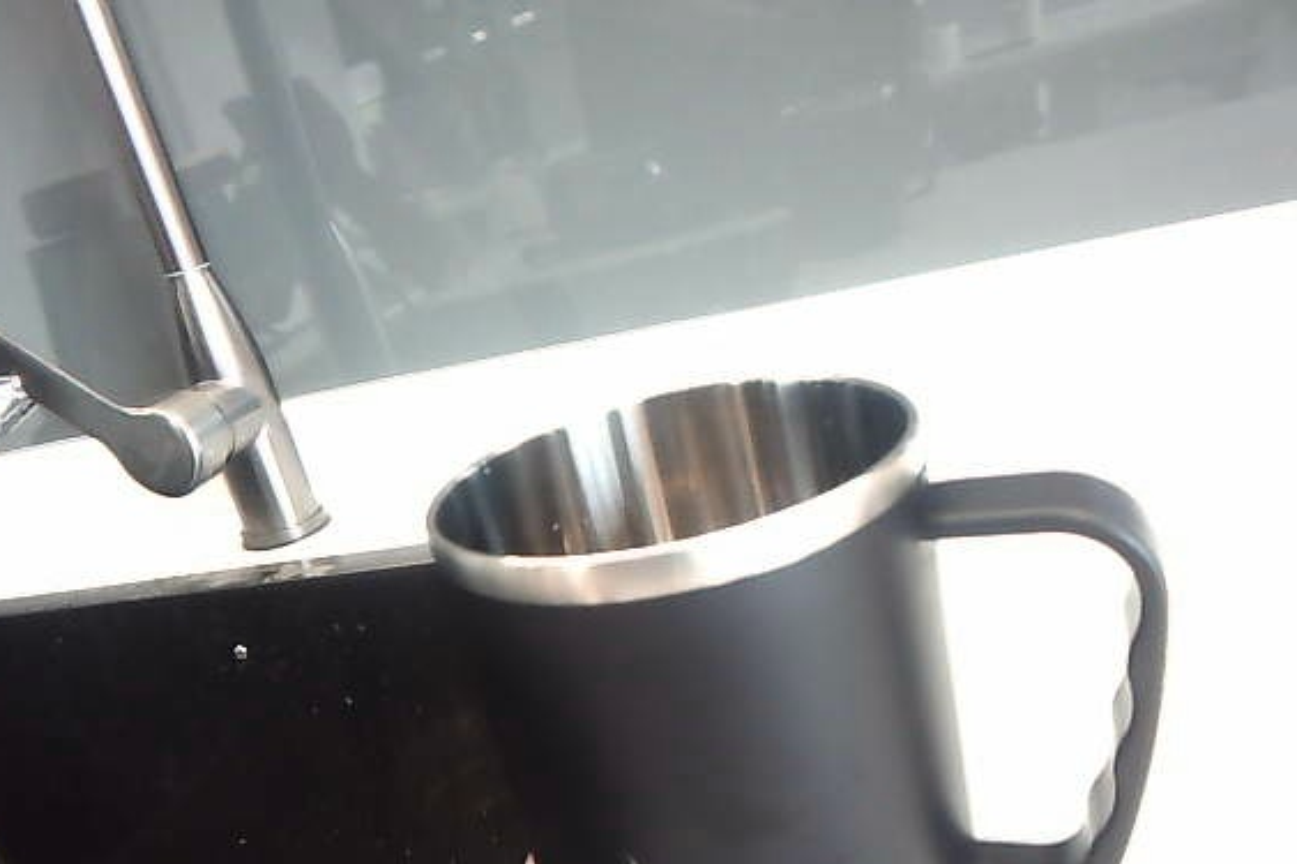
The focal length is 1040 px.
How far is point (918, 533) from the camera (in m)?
0.16
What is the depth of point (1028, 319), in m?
0.49
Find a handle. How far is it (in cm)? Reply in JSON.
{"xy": [1143, 715], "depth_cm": 15.3}
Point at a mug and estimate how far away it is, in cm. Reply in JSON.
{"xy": [745, 763], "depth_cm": 15.3}
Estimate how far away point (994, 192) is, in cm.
48.5
